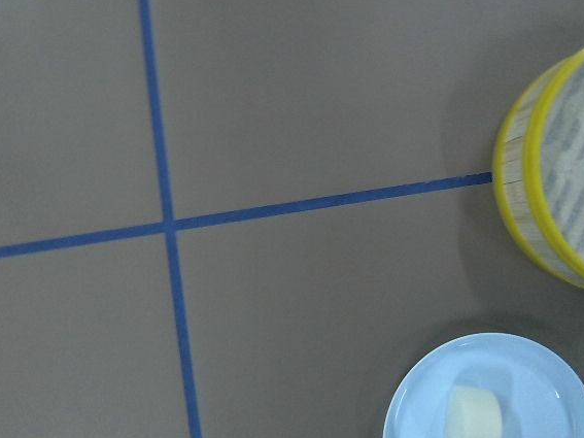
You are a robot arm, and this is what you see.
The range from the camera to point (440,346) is 0.427 m.
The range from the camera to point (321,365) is 0.444 m.
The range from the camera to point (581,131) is 0.395 m.
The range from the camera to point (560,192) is 0.398 m.
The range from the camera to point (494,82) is 0.438 m.
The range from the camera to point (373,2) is 0.438 m.
